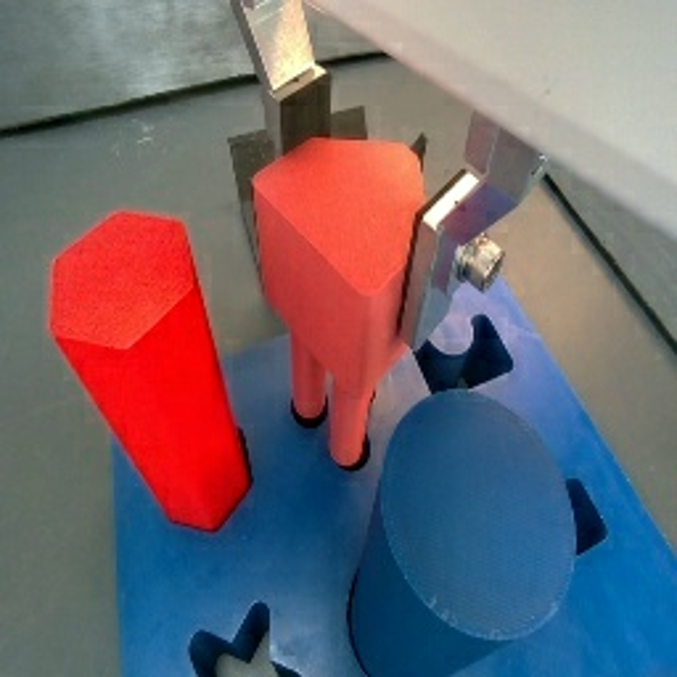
Can you estimate how far the tall red peg located at <149, 358> is from the thick blue cylinder located at <479, 556> in m? Reply in plain English. -> I get 0.087 m.
What's the range from the camera to the surface at <466, 625> in m? Reply in plain English. -> It's roughly 0.075 m from the lens.
Find the real distance, not the image one, between the surface at <466, 625> and the surface at <646, 239>. Report lengths in m. Reply in plain English. -> I'd say 0.337 m.
